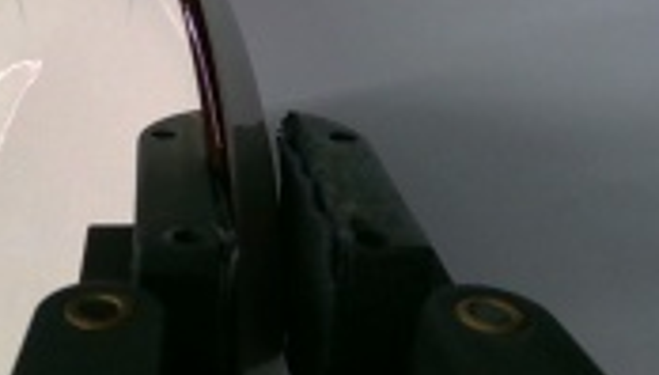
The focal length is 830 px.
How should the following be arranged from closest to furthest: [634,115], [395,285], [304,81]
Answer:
[395,285], [634,115], [304,81]

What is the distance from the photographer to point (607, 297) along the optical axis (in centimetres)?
14.6

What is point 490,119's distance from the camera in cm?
16.6

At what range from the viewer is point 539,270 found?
0.154 metres

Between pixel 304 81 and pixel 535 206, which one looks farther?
pixel 304 81

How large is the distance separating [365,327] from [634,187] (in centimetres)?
8.6

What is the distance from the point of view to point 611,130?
0.152 metres

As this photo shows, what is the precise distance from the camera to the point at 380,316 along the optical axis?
0.076m

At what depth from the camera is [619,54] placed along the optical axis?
0.153 m

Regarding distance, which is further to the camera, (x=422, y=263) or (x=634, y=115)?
(x=634, y=115)

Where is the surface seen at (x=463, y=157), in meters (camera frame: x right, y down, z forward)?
(0.025, -0.006, 0.167)

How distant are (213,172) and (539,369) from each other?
38 mm

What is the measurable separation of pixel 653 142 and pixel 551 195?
1.8cm

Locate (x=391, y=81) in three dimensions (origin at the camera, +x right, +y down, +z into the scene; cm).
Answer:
(1.3, -2.3, 18.3)

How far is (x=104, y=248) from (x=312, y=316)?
0.86 inches

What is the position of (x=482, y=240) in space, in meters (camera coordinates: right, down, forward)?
(0.027, 0.009, 0.161)

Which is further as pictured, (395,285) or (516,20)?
(516,20)

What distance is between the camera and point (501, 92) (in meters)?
0.166

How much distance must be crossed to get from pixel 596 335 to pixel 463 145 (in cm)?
4.2

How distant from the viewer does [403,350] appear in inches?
3.03

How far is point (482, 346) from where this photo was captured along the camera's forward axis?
0.224 feet

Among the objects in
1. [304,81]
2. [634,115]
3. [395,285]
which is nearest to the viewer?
[395,285]
